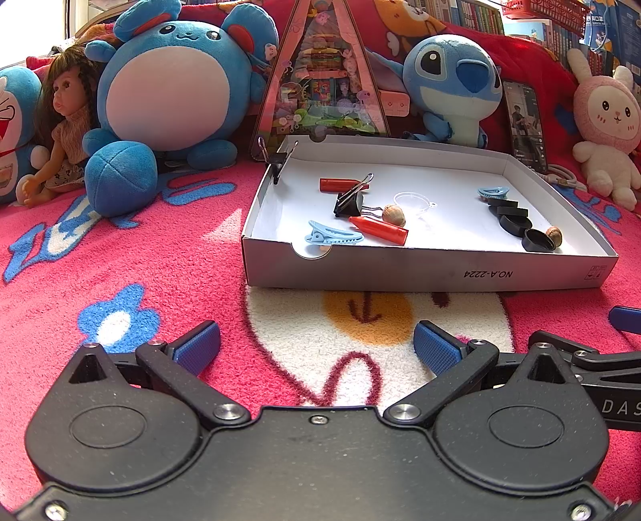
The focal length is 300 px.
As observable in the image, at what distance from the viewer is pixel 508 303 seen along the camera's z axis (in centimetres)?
16.9

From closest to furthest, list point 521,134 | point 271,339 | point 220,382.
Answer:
point 220,382 → point 271,339 → point 521,134

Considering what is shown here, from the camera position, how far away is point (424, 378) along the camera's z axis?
0.130 metres

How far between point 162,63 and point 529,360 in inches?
14.89

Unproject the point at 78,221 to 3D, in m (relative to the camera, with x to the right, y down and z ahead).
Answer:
(-0.246, -0.032, 0.232)

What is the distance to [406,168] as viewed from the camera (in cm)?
33.8

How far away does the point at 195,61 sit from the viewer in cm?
26.0

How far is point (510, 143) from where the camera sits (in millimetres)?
404

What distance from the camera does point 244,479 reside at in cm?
4.0

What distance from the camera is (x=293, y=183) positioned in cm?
29.2

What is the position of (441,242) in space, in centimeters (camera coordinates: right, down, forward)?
(9.6, -0.8, 22.0)

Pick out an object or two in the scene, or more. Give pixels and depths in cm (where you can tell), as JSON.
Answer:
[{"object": "clear plastic ring", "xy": [413, 200]}, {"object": "shallow white cardboard tray", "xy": [421, 273], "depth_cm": 16.6}, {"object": "black binder clip", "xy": [349, 202], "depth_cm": 23.8}, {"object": "triangular toy box", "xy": [321, 80], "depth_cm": 32.3}, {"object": "doll", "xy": [66, 120]}]

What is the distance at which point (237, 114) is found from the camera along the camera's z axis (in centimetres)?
32.8

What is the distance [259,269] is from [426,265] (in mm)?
95

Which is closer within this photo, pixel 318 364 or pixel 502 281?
pixel 318 364

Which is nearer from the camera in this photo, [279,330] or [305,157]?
[279,330]

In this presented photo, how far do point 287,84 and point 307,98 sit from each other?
3.1cm

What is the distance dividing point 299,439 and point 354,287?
0.126 m
